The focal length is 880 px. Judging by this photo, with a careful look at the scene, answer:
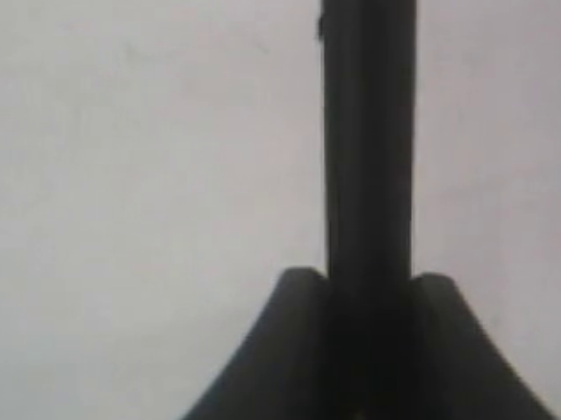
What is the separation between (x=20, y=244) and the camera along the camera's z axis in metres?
0.18

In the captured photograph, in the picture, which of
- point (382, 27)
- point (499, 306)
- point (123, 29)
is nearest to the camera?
point (382, 27)

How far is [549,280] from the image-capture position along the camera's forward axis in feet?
0.61

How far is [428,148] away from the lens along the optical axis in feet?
0.55

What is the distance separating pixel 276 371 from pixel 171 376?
0.10 meters

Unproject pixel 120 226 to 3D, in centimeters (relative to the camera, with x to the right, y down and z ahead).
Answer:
(-3.1, 0.3, 17.5)

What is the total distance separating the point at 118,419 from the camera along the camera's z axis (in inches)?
7.97

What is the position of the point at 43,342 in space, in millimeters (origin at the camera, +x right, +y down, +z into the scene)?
(-48, 27, 190)

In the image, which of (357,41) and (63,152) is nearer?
(357,41)

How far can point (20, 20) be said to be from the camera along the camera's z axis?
153 mm

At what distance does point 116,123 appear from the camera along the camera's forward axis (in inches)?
6.42

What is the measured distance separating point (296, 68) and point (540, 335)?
0.280ft

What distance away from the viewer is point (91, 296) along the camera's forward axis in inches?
7.25

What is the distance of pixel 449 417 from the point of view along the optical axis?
86mm

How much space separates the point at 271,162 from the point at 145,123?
24 millimetres

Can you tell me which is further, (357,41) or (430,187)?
(430,187)

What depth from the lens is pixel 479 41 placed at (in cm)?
15.4

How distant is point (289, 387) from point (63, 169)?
0.09m

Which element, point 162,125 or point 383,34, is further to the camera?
point 162,125

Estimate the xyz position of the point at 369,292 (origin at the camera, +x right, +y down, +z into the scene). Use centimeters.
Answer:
(1.1, 1.0, 11.0)

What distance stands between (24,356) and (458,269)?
92 millimetres

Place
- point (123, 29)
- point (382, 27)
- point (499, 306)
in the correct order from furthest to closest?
point (499, 306) → point (123, 29) → point (382, 27)
